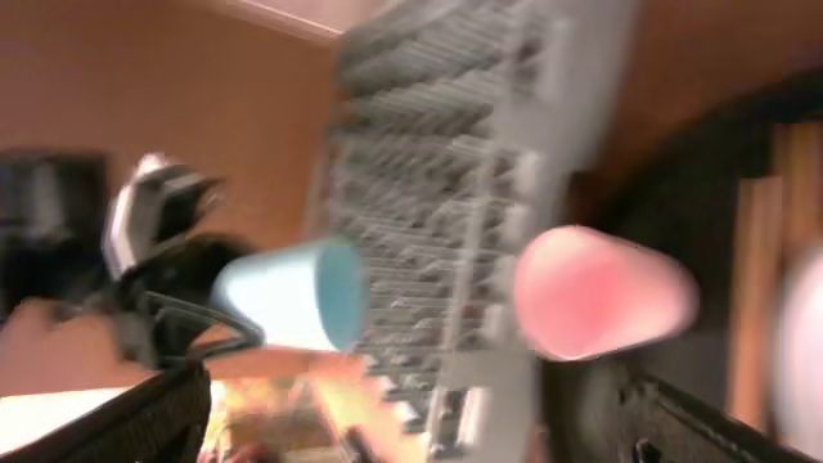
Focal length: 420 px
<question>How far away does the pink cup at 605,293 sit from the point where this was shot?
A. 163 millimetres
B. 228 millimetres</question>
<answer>B</answer>
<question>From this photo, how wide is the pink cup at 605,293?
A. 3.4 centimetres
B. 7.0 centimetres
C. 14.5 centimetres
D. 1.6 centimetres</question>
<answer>B</answer>
